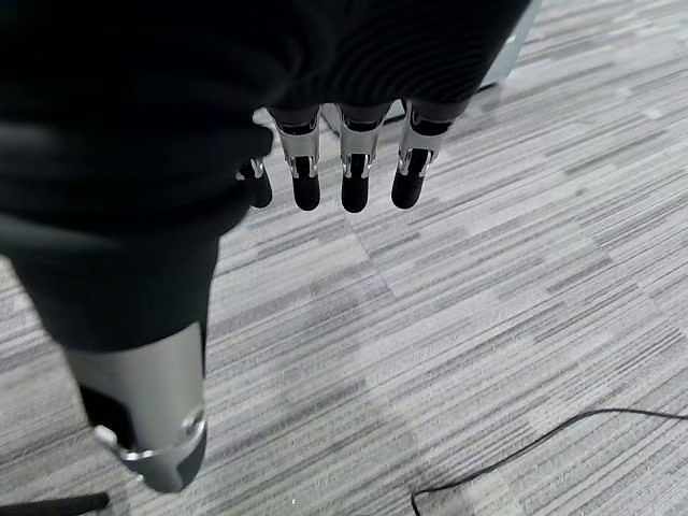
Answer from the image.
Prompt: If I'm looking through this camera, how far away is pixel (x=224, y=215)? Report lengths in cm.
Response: Approx. 6.5 cm.

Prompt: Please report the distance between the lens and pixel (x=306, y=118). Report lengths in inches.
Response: Approx. 4.9 in.

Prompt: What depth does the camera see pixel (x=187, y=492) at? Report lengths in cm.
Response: Approx. 51.9 cm.

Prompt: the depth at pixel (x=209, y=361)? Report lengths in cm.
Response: Approx. 61.2 cm.

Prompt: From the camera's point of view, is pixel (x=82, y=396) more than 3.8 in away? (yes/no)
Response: No.

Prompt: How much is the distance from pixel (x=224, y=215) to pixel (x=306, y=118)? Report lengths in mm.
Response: Approx. 75 mm.

